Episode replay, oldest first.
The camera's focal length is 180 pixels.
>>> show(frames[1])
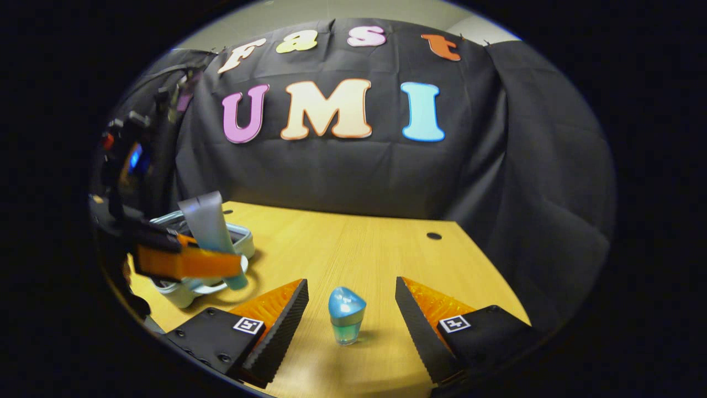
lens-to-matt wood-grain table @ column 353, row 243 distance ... 52.6 cm
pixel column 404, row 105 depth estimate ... 59.0 cm
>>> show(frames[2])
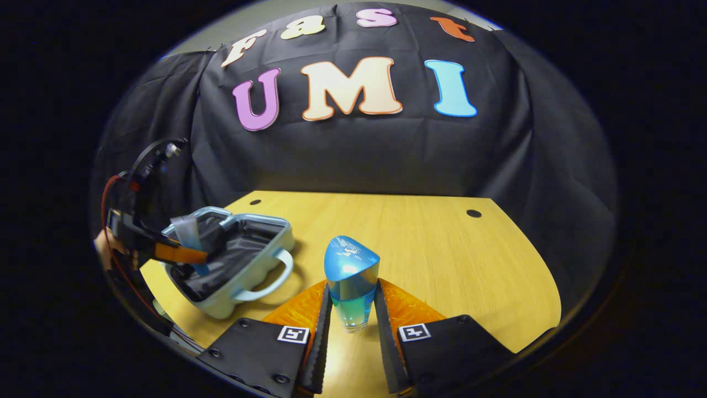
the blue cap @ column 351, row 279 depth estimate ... 9.9 cm
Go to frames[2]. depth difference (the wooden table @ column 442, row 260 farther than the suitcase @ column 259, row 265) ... 4.7 cm
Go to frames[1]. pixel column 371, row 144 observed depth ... 64.1 cm
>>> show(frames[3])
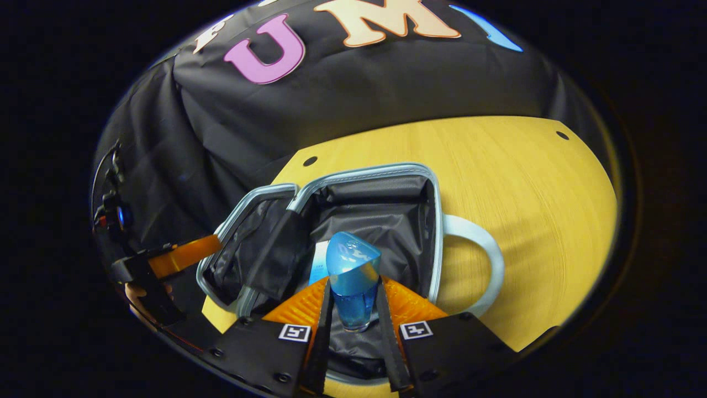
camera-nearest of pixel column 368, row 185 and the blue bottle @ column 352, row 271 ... The blue bottle @ column 352, row 271
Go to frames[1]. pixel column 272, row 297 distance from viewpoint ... 10.4 cm
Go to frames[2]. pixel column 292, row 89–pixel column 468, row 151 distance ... 75.9 cm
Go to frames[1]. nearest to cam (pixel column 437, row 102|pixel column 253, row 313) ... Pixel column 253, row 313
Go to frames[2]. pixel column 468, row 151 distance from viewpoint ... 55.7 cm
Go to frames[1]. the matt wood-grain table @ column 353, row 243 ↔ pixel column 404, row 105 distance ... 62.7 cm
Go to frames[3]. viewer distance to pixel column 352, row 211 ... 32.8 cm
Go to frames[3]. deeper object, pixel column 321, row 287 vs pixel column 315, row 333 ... Pixel column 321, row 287
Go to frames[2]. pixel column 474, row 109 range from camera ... 47.1 cm
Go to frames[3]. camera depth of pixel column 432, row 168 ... 35.2 cm
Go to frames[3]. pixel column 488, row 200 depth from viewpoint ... 24.2 cm
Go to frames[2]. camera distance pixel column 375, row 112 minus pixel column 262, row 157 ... -15.9 cm
